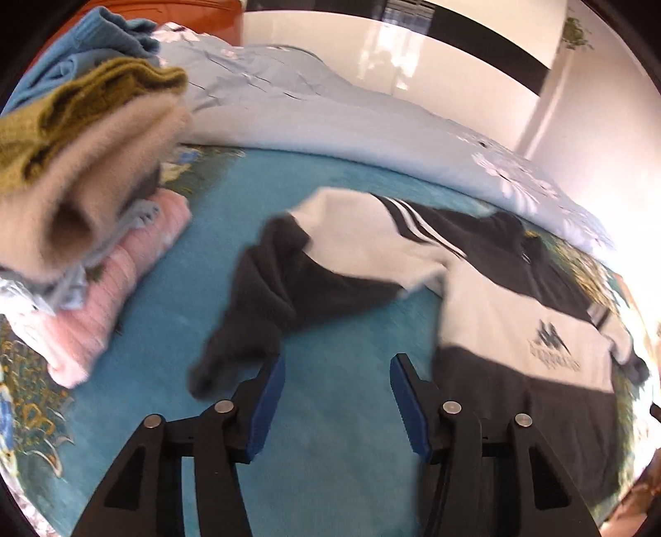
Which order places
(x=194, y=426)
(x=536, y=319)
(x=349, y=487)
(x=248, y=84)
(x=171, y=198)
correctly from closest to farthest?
1. (x=194, y=426)
2. (x=349, y=487)
3. (x=171, y=198)
4. (x=536, y=319)
5. (x=248, y=84)

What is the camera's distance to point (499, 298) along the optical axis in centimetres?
26.3

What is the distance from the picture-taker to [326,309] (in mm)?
219

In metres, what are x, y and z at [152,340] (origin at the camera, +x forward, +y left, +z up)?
(0.175, 0.158, -0.043)

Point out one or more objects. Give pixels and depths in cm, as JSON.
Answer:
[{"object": "jacket", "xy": [517, 331], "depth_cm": 24.0}]

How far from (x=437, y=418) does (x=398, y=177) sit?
1.565 ft

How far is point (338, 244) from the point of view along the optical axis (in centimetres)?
26.1

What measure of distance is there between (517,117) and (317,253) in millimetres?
2025

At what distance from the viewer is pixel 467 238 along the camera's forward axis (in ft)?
1.100

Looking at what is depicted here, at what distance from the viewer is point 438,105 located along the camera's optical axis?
1.264 meters

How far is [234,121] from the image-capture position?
1.372 feet

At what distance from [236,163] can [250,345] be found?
36.9cm

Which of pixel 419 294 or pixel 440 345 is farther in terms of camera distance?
pixel 419 294

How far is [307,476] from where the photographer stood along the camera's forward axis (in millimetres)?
143

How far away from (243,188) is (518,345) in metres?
0.420

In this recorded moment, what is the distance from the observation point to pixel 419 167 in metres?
0.458

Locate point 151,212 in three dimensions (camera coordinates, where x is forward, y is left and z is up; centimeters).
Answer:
(19.5, 18.2, 7.8)

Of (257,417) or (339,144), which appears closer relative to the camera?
(257,417)
